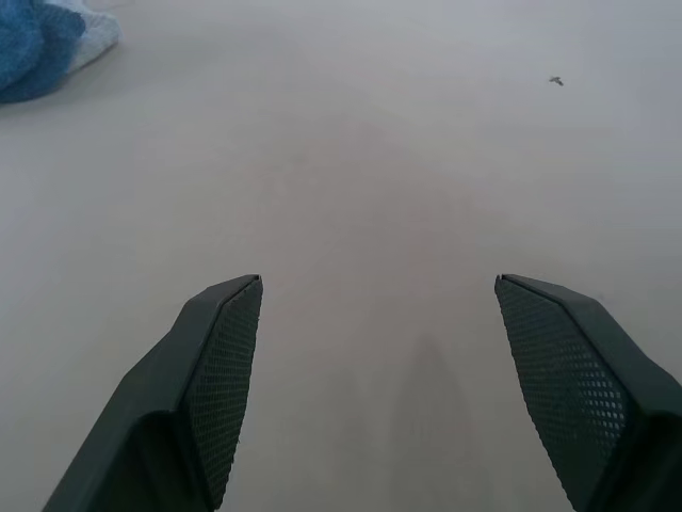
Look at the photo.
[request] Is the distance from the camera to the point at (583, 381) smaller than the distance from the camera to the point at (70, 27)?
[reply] yep
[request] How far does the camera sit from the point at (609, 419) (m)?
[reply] 0.060
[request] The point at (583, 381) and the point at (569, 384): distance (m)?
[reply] 0.004
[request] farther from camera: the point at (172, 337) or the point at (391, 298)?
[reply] point at (391, 298)
